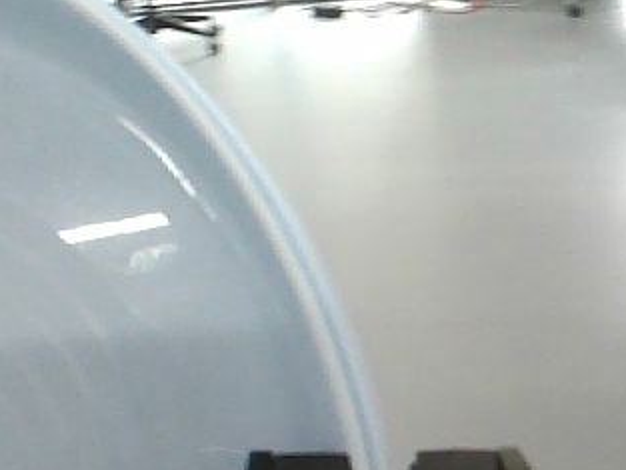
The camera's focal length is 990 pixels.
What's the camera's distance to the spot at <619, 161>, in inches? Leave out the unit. 108.3
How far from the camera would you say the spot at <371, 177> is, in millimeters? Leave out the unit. 2947
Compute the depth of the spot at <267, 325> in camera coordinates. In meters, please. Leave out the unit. 0.136
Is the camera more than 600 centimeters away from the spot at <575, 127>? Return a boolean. false
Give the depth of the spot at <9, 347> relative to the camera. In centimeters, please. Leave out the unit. 15.5
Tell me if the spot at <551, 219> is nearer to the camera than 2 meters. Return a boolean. false
